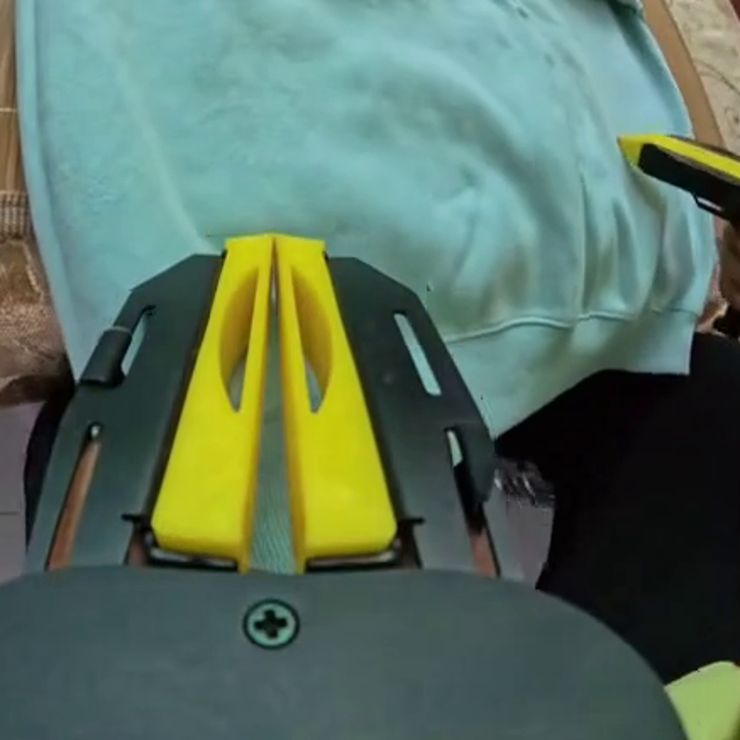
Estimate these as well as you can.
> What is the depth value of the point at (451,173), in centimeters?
25.7 centimeters
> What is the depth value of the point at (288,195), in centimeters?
19.8 centimeters
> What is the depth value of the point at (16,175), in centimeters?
13.6 centimeters
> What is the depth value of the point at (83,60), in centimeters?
12.8 centimeters
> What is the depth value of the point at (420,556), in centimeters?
7.0 centimeters
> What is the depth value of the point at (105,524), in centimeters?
6.3 centimeters
